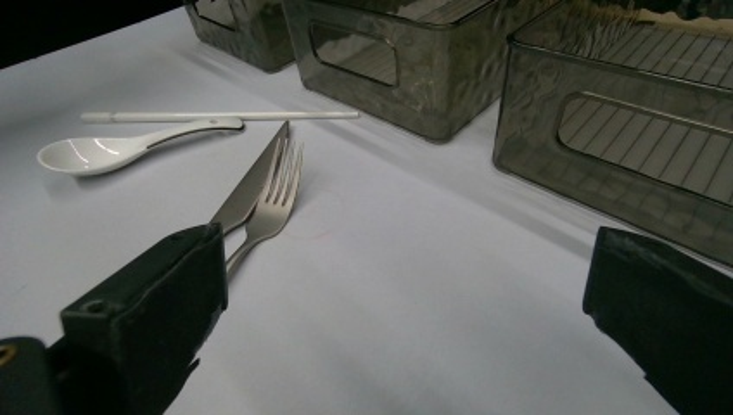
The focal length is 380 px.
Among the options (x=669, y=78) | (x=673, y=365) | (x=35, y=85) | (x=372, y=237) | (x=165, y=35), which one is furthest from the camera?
(x=165, y=35)

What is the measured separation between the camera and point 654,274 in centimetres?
6.8

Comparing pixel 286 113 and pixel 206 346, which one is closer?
pixel 206 346

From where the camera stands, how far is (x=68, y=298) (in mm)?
194

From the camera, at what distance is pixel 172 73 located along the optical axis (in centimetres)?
37.5

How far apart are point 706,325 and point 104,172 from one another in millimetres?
316

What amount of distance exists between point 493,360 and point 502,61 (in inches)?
7.66

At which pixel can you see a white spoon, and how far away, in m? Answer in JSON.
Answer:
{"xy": [111, 151], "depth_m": 0.270}

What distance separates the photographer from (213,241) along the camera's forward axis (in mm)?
82

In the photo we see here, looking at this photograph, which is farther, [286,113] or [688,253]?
[286,113]

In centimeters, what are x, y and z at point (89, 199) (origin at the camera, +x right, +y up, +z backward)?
(-18.6, 0.5, -25.1)

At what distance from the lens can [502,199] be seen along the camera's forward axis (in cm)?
20.5

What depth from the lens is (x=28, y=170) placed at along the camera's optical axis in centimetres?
28.4

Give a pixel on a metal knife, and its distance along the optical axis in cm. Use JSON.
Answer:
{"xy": [251, 178], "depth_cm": 23.9}

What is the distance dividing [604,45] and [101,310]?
1.192ft

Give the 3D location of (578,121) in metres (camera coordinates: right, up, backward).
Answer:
(0.139, 0.056, -0.244)

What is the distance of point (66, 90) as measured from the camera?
1.239 feet

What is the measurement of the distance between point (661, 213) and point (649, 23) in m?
0.259

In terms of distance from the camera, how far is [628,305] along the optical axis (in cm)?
7.4
